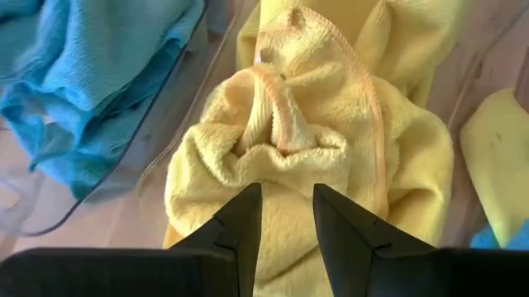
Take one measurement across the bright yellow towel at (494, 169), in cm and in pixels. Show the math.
Physical size ≈ 12.8 cm
Edges: (494, 93), (494, 234)
Size in pixels = 234 − 93 = 141 px
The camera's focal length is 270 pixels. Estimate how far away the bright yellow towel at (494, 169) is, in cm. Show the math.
Depth = focal length × physical size ÷ size in pixels = 270 × 12.8 ÷ 141 = 24.5 cm
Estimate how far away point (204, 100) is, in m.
0.26
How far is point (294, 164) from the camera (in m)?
0.14
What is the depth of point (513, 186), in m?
0.23
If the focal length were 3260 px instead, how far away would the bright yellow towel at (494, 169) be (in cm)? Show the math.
Depth = focal length × physical size ÷ size in pixels = 3260 × 12.8 ÷ 141 = 295.9 cm
